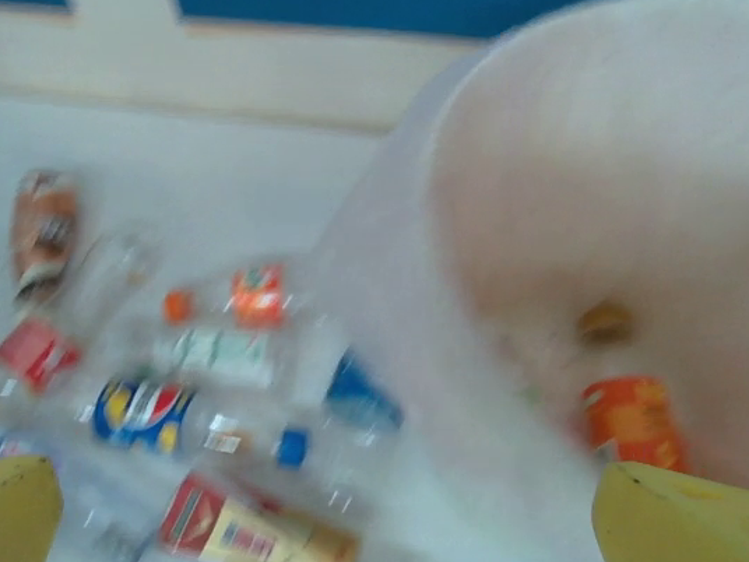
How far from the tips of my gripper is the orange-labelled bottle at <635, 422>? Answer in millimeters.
387 millimeters
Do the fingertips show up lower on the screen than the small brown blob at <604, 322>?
yes
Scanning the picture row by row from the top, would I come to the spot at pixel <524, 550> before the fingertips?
no
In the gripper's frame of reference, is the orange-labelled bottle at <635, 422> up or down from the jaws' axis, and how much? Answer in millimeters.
down: 194 millimeters
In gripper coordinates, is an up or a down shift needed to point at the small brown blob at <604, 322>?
down
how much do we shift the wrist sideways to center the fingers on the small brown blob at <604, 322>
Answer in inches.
right: 9.3 inches
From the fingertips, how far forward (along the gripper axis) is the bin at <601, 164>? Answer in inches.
10.4 inches
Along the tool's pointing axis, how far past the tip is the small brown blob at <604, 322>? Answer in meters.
0.332 meters
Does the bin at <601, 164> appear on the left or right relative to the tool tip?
right
